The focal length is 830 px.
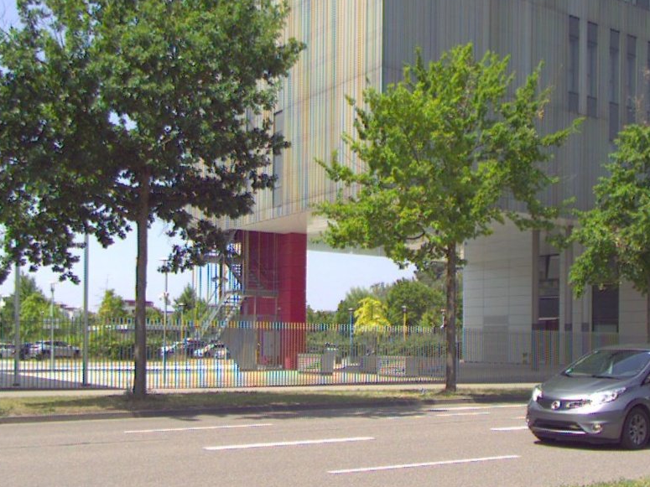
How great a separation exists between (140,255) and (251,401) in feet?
13.8

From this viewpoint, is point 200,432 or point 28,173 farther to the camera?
point 28,173

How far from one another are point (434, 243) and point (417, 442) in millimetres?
15588

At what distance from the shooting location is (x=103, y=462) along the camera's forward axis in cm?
934

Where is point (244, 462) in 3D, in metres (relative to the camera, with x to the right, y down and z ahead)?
(-0.96, 2.48, 9.50)

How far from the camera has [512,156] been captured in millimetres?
27183

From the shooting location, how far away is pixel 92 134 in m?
17.9

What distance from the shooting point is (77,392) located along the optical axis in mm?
20107

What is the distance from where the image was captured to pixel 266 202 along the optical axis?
129 feet

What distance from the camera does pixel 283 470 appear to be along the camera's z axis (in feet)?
28.6

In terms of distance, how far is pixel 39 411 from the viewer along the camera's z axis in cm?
1625

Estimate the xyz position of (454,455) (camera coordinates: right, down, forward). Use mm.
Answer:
(1607, 2546, 10240)

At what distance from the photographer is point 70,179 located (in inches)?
739

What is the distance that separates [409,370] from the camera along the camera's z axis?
1302 inches

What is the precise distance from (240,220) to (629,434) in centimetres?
3107

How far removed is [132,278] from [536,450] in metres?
11.3

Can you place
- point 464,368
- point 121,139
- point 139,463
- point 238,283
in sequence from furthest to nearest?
1. point 238,283
2. point 464,368
3. point 121,139
4. point 139,463

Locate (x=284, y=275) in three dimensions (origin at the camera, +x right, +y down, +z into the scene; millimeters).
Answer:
(-2168, 1639, 43650)

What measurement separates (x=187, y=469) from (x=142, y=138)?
11807 mm

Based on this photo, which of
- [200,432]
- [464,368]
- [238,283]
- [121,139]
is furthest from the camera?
[238,283]

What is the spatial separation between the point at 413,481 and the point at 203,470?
2.29 m

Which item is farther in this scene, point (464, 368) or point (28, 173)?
point (464, 368)

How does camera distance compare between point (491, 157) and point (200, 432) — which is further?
point (491, 157)
